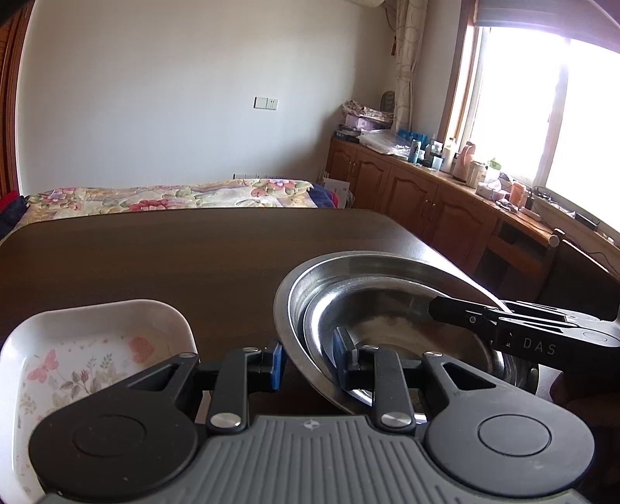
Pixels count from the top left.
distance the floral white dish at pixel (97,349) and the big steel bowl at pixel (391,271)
0.231 m or so.
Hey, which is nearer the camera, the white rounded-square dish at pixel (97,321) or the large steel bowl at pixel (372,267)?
The white rounded-square dish is closer.
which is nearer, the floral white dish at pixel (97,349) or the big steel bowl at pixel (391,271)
The floral white dish is the nearer one.
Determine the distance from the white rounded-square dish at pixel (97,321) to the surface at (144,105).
Around 1.987 m, point to point.
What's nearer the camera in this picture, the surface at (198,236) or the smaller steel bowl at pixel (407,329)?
The closer one is the smaller steel bowl at pixel (407,329).
